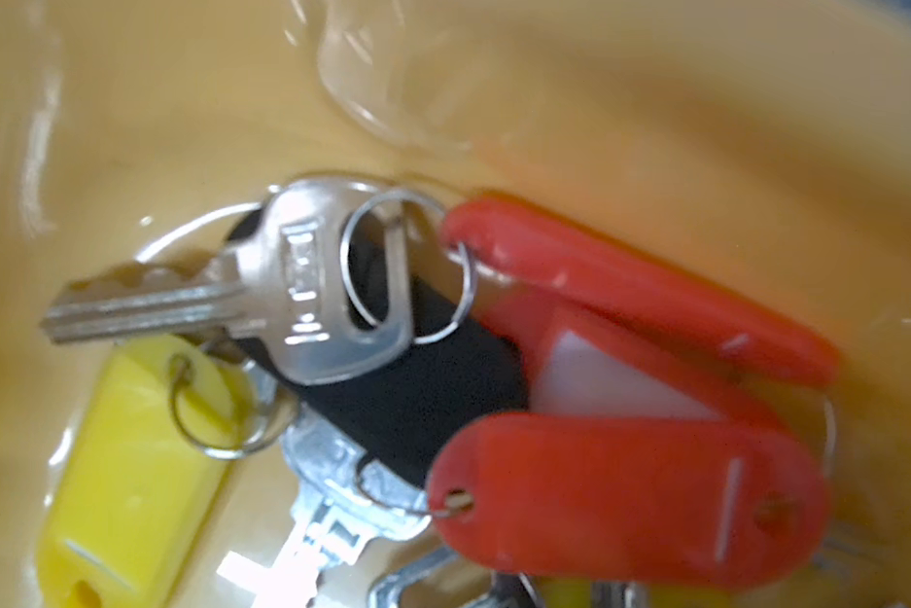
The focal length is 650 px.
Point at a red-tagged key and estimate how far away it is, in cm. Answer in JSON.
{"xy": [640, 499], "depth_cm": 8.1}
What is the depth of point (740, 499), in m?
0.081
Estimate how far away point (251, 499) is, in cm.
10.0
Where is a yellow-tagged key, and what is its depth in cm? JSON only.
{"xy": [134, 495], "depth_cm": 9.5}
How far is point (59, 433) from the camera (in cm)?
10.1
